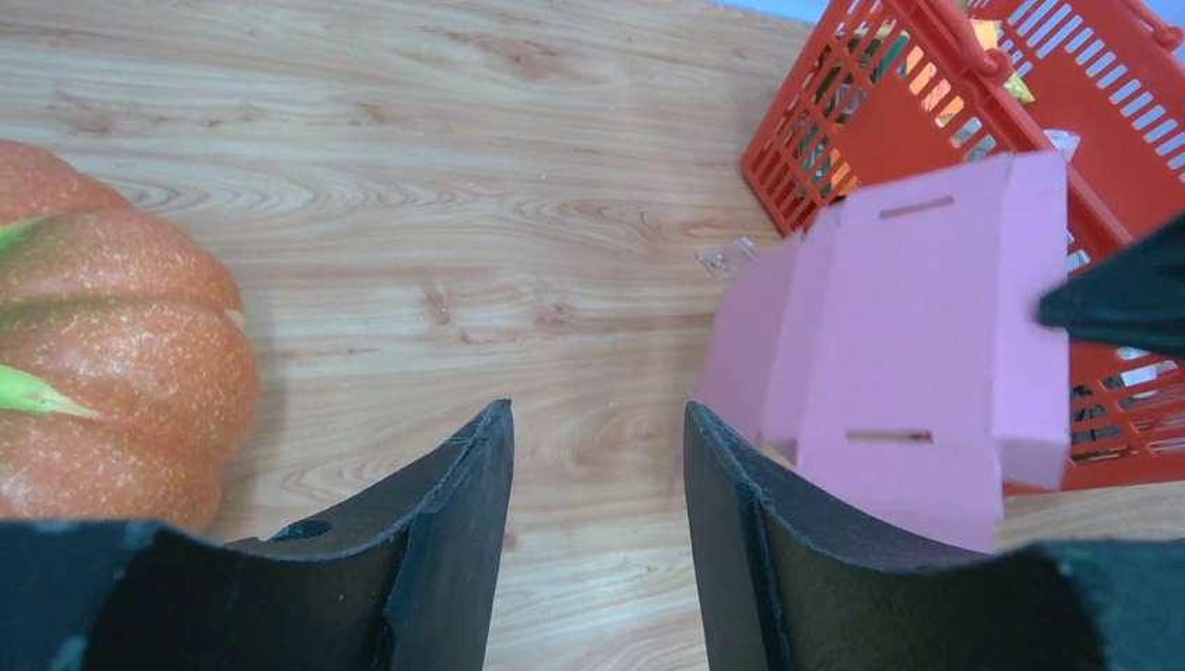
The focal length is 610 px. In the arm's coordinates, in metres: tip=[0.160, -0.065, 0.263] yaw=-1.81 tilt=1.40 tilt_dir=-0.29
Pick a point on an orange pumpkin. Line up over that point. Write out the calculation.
Orange pumpkin: pixel (129, 366)
Spot straight below the gripper: (457, 563)
Offset right in the picture ≈ -0.152 m
Offset up in the picture ≈ 0.046 m
Picture right, in the arm's axes = (cos(yaw), sin(yaw)) = (cos(-1.81), sin(-1.81)) = (-0.237, -0.972)
Picture up, in the arm's axes = (-sin(yaw), cos(yaw)) = (0.972, -0.237)
Move = offset right × picture right + offset up × picture up = -0.152 × (-0.237, -0.972) + 0.046 × (0.972, -0.237) = (0.081, 0.137) m
New position = tip + move = (0.160, -0.065) + (0.081, 0.137) = (0.241, 0.072) m
Length of the move = √(0.081² + 0.137²) = 0.159 m
Lined up before moving (within 0.02 m)? 0.159 ≥ 0.02, so no
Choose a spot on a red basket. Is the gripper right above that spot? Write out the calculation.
Red basket: pixel (895, 83)
Spot straight below the gripper: (457, 563)
Offset right in the picture ≈ 0.249 m
Offset up in the picture ≈ 0.319 m
Picture right, in the arm's axes = (cos(yaw), sin(yaw)) = (cos(-1.81), sin(-1.81)) = (-0.237, -0.972)
Picture up, in the arm's axes = (-sin(yaw), cos(yaw)) = (0.972, -0.237)
Move = offset right × picture right + offset up × picture up = 0.249 × (-0.237, -0.972) + 0.319 × (0.972, -0.237) = (0.251, -0.318) m
New position = tip + move = (0.160, -0.065) + (0.251, -0.318) = (0.411, -0.383) m
Length of the move = √(0.251² + (-0.318)²) = 0.405 m
Lined up (within 0.02 m)? 0.405 ≥ 0.02, so no
